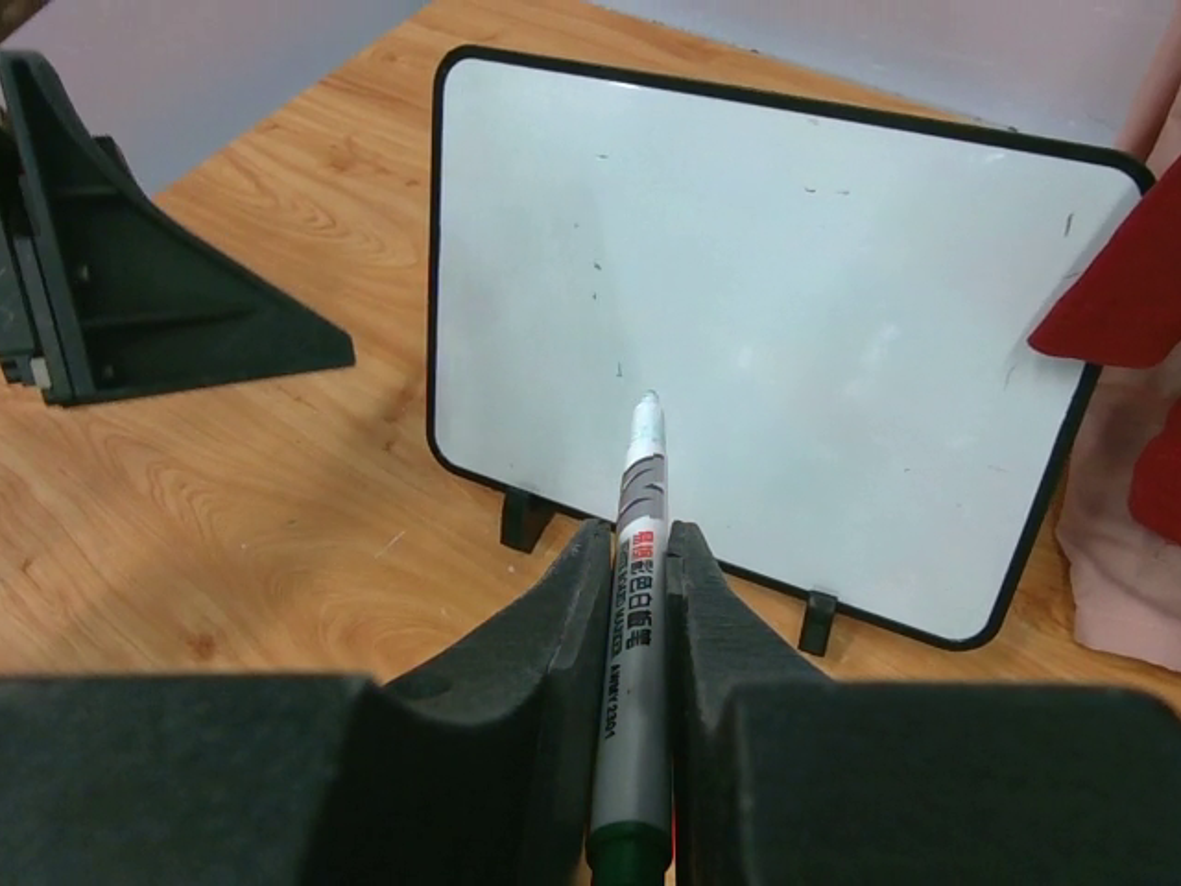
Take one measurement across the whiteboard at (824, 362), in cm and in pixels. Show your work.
Real size ≈ 29.5 cm
Endpoints: (431, 294), (1082, 407)
Size in pixels = sqrt((1082 - 431)^2 + (407 - 294)^2) = 661 px
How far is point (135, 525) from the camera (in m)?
0.45
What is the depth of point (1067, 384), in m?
0.29
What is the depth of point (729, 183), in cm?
31.7
